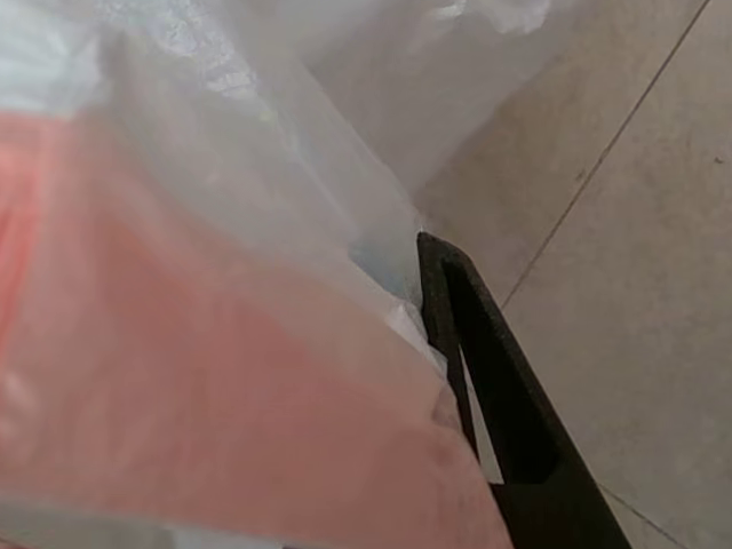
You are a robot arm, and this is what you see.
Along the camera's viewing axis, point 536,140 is 61.5 centimetres out.
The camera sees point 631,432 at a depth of 54.2 centimetres.
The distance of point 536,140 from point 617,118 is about 6.5 centimetres.
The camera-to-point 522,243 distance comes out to 60.8 centimetres.
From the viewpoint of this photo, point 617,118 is 58.3 centimetres away.
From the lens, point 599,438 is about 55.1 centimetres away.
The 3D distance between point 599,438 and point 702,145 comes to 23.1 centimetres.
